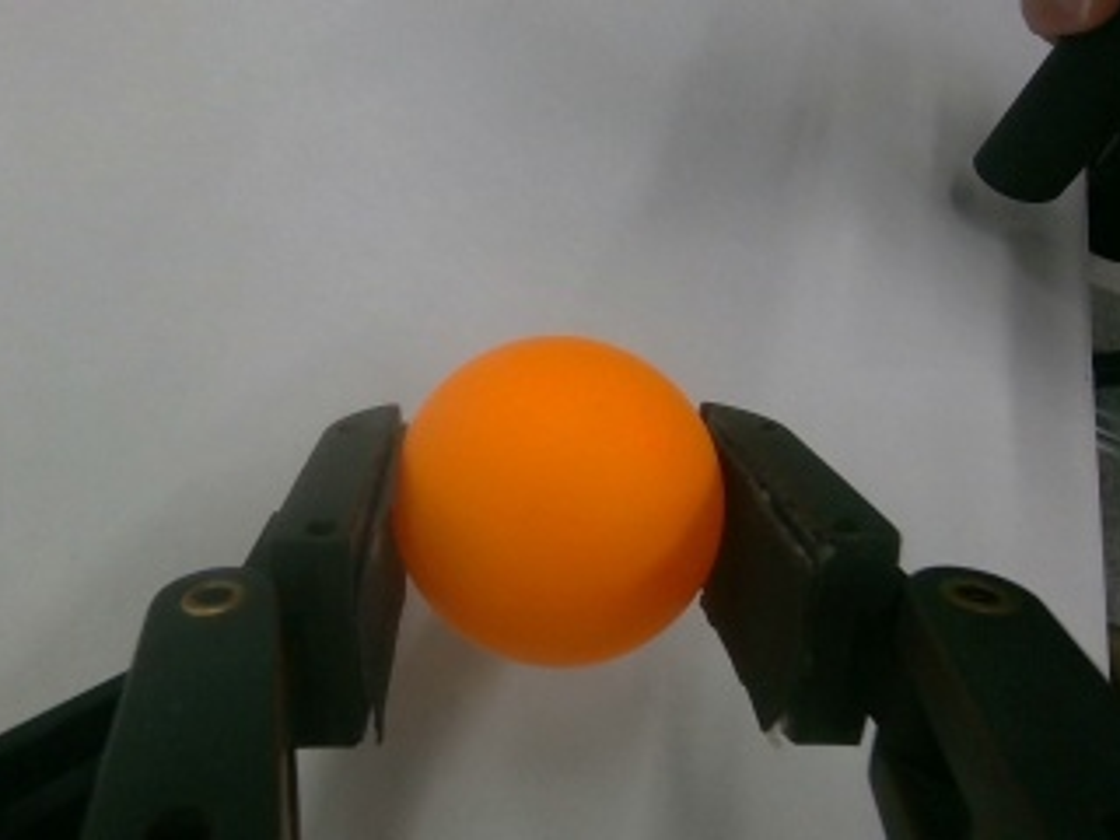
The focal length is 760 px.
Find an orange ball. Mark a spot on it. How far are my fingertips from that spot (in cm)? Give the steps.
Where the fingertips would meet: pixel (541, 470), depth: about 11.4 cm
Orange ball: pixel (561, 481), depth: about 6.9 cm
Forward = object depth - fingertip depth = 6.9 - 11.4 = -4.5 cm
Right of the fingertips: about -0.2 cm
Down from the fingertips: about -0.2 cm
Distance = sqrt(forward^2 + right^2 + down^2) = sqrt((-4.5)^2 + (-0.2)^2 + (-0.2)^2) = 4.5 cm
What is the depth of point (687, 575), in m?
0.077
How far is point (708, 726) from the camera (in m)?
0.133
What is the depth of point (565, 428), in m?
0.070
